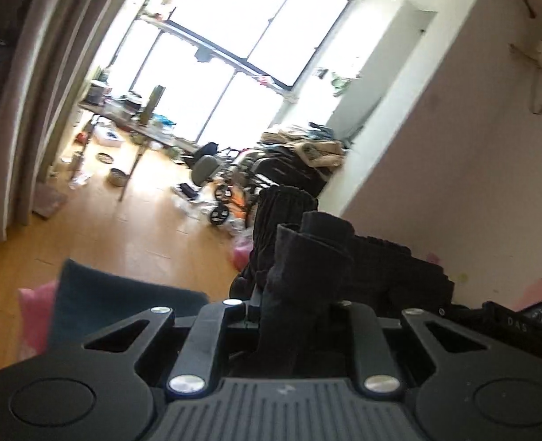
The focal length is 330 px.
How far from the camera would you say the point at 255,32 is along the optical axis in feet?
8.909

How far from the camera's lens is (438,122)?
5.586ft

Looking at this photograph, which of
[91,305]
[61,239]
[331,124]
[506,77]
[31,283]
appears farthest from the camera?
[331,124]

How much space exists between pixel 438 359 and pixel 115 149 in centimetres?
267.1

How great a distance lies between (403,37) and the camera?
2.241 m

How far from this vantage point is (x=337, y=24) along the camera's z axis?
279.9 centimetres

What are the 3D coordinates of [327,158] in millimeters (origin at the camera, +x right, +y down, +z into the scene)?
(349, -384, 1999)

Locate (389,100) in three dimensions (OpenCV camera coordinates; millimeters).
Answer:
(693, -708, 1769)

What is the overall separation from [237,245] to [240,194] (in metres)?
0.564

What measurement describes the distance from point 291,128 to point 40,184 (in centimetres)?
170.2

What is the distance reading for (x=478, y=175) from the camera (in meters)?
1.890

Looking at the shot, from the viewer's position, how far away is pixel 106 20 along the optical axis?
1152 millimetres

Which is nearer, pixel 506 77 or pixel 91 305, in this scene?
pixel 91 305

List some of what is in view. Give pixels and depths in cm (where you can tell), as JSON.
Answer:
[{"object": "cluttered table", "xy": [127, 120], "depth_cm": 160.4}, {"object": "black garment", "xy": [309, 257], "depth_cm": 9.7}, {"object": "wooden floor", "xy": [114, 226], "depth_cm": 164.9}, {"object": "big window", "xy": [247, 40]}, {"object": "blue cloth", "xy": [114, 297], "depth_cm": 36.2}]

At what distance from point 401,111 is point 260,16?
1803 millimetres

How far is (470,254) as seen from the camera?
1816 millimetres

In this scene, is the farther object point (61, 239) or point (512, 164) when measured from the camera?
point (512, 164)

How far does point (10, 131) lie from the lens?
80.2cm
